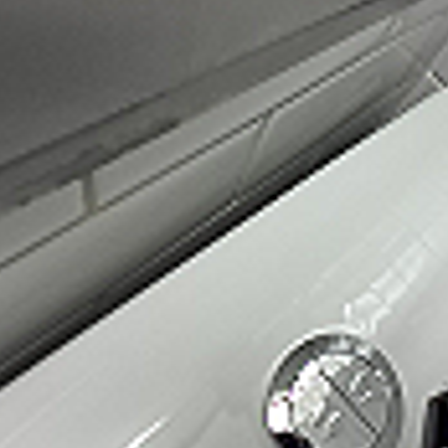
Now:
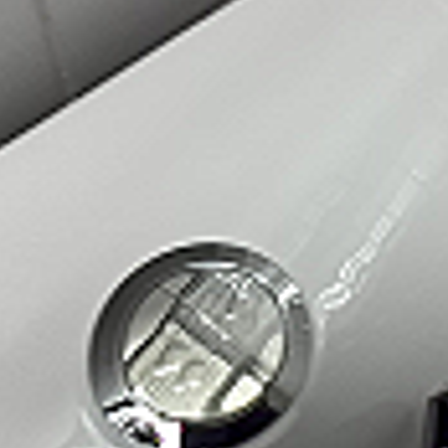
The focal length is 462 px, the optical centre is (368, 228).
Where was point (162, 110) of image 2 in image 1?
[309, 233]
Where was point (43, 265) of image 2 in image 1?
[235, 340]
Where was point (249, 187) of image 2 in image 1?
[363, 297]
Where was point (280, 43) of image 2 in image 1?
[388, 186]
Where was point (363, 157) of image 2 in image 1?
[438, 281]
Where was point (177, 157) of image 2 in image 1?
[318, 269]
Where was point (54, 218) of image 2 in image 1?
[242, 307]
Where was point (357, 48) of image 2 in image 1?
[439, 194]
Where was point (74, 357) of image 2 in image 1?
[253, 408]
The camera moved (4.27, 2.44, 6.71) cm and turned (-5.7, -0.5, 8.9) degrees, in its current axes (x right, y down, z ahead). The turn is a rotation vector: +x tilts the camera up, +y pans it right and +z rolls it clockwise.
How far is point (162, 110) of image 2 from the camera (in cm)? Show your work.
In image 1: (309, 233)
Lens distortion: small
With the camera's turn undone = (309, 233) rotated by (5.7, 0.5, -8.9) degrees = (311, 196)
Parallax in x = 311 - 162 = 149 px
Pixels from centre = 311 - 368 = -57 px
Depth = (focal length · move right - pixels from centre · move ahead) / parallax = (462 · 4.27 - (-57) · 6.71) / 149 = (1972.74 - (-382.47)) / 149 = 2355.21 / 149 = 15.8 cm
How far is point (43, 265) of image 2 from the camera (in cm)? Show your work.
In image 1: (235, 340)
Lens distortion: small
With the camera's turn undone = (235, 340) rotated by (5.7, 0.5, -8.9) degrees = (257, 311)
Parallax in x = 257 - 43 = 214 px
Pixels from centre = 257 - 368 = -111 px
Depth = (focal length · move right - pixels from centre · move ahead) / parallax = (462 · 4.27 - (-111) · 6.71) / 214 = (1972.74 - (-744.81)) / 214 = 2717.55 / 214 = 12.7 cm
